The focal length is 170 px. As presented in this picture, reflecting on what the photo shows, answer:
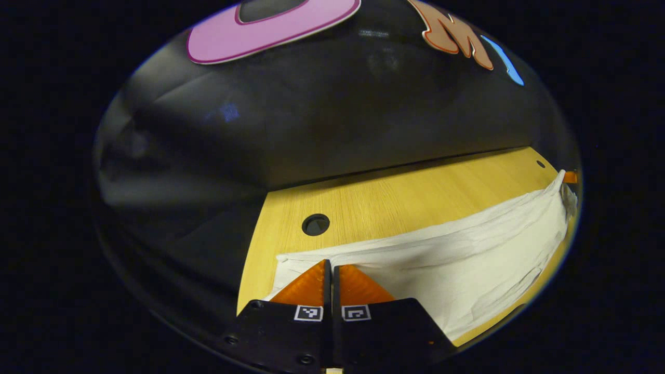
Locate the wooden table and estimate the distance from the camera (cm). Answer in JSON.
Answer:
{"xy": [389, 208], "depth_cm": 30.1}

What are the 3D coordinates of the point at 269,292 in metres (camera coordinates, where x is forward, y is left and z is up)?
(0.195, 0.095, -0.176)

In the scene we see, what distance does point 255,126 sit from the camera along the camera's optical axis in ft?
0.783

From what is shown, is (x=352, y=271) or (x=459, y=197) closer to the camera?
(x=352, y=271)

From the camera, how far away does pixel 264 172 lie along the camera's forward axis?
318 millimetres

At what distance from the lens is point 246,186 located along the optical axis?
337 millimetres

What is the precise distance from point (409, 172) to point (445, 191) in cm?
10.3

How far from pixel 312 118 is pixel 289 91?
0.212 ft

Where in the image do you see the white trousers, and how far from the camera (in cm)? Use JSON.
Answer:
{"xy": [456, 260], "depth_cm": 15.7}

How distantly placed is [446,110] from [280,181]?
1.269ft

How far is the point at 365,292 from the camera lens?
0.088 m

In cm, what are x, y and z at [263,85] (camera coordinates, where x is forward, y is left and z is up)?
(18.7, 10.4, 18.0)

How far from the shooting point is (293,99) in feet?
0.705

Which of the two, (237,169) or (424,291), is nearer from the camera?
(424,291)

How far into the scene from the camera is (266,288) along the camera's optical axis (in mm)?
204

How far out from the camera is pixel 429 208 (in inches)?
10.85

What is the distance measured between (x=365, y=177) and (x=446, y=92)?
0.949ft

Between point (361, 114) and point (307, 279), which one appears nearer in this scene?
point (307, 279)

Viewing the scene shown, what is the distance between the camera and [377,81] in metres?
0.201
